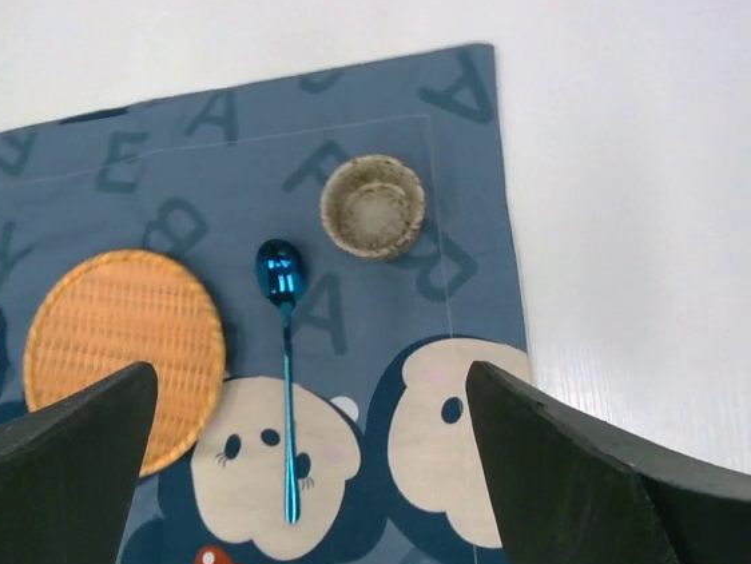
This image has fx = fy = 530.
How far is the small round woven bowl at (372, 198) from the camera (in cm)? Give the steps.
Real span ≈ 7.4 cm
Opposite edges: (323, 189), (422, 222)
Apparent span = √((422 - 323)² + (222 - 189)²) = 104 px
Distance = focal length · real span / apparent span = 530 · 7.4 / 104 = 37.7 cm
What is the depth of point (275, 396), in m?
0.397
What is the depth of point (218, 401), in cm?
40.6
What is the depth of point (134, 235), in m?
0.444
